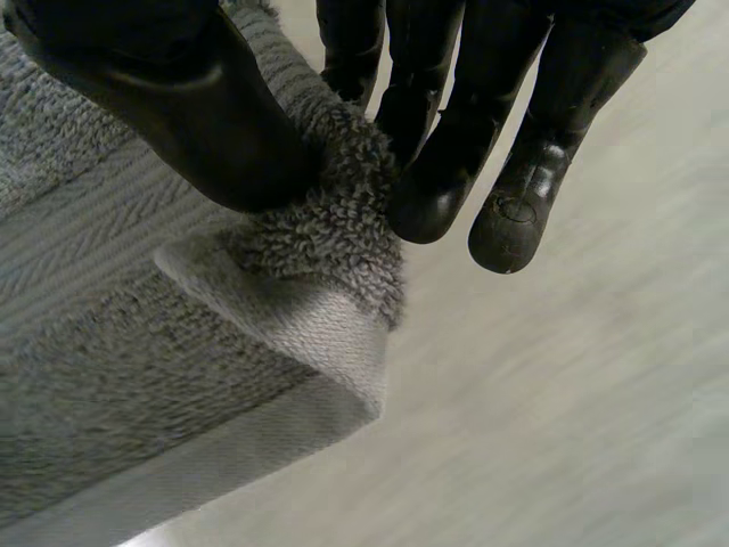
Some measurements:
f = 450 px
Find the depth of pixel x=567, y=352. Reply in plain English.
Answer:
The distance between the lens and pixel x=567, y=352 is 21.4 inches.
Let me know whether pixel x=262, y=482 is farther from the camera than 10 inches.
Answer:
Yes
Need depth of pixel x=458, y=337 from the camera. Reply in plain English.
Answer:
Looking through the camera, pixel x=458, y=337 is about 21.5 inches away.
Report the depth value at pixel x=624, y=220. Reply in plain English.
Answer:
The camera's distance to pixel x=624, y=220 comes out to 21.8 inches.
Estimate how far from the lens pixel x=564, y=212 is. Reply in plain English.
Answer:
In camera coordinates, pixel x=564, y=212 has a depth of 21.9 inches.
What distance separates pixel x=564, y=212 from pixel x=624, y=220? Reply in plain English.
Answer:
Going straight from pixel x=564, y=212 to pixel x=624, y=220 covers 3.0 inches.
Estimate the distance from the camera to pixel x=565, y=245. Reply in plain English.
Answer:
In this image, the depth of pixel x=565, y=245 is roughly 21.8 inches.
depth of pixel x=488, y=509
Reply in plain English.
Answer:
Pixel x=488, y=509 is at a depth of 20.9 inches.
